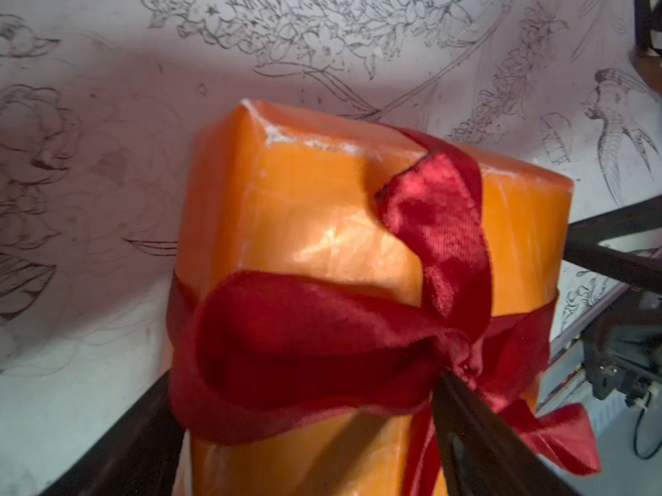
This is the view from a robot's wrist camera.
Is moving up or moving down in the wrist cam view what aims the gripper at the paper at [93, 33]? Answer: up
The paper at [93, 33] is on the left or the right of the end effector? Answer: left
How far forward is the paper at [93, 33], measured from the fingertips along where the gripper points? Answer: 74 mm
